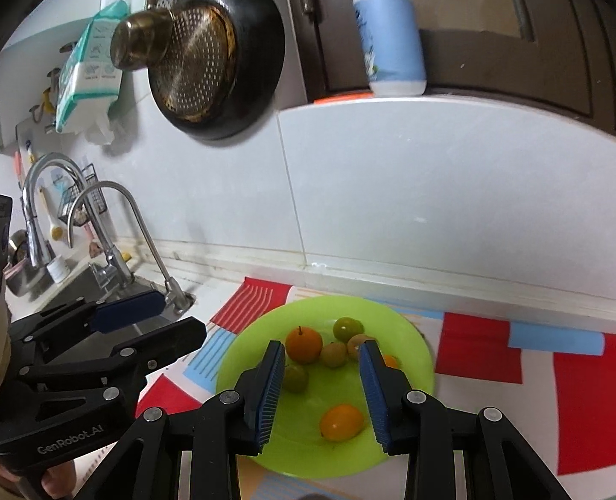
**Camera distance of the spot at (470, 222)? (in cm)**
22.9 cm.

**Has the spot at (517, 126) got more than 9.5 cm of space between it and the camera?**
Yes.

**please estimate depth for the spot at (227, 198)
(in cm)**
37.1 cm.

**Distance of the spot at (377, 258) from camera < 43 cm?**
Yes.

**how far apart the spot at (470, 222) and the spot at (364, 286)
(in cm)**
15.0 cm.

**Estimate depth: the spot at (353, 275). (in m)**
0.327 m.

